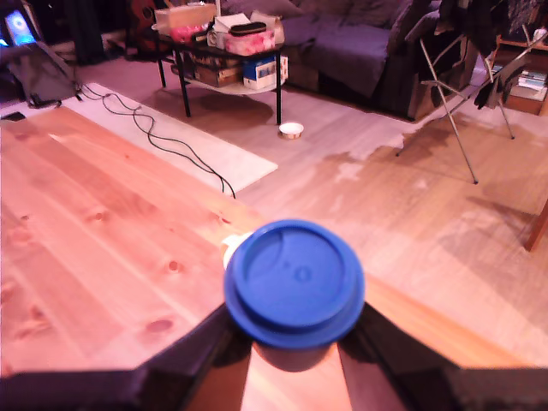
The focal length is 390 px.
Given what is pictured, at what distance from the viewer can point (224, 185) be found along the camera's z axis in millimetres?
1843

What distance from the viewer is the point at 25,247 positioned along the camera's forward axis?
1.619ft

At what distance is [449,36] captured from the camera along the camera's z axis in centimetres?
182.8

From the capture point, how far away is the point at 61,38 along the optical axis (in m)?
3.252

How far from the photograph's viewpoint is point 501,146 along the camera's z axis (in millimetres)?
2136

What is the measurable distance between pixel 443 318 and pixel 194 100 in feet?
8.421

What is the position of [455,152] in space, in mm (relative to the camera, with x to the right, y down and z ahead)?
(962, -302, 2094)

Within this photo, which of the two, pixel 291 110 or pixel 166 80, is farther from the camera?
pixel 166 80

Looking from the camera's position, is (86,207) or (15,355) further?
(86,207)

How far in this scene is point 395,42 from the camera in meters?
2.277

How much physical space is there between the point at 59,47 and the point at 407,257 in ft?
10.926

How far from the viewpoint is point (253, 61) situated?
216.0 cm

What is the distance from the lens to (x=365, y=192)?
1804 mm

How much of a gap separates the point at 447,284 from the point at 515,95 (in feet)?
5.712

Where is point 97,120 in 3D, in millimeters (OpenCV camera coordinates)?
(-1131, -558, 2449)

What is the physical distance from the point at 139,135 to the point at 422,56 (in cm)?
158.1

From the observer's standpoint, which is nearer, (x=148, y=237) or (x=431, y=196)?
(x=148, y=237)

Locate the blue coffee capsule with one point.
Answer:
(294,282)
